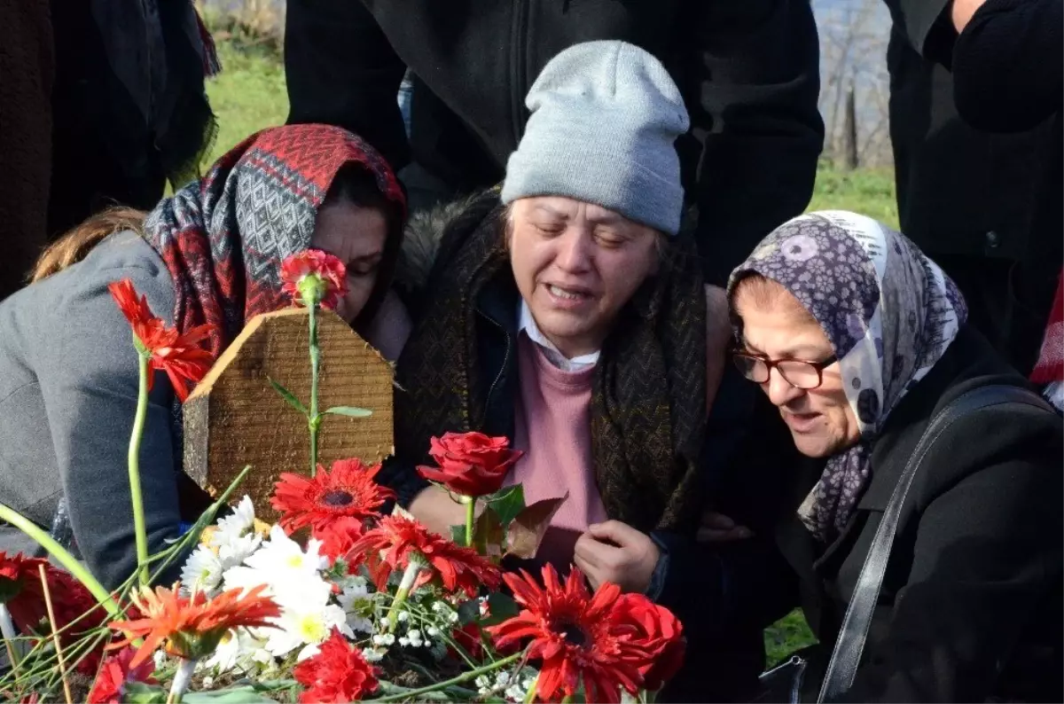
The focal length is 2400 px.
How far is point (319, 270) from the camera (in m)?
1.741
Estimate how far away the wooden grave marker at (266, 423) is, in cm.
170.2
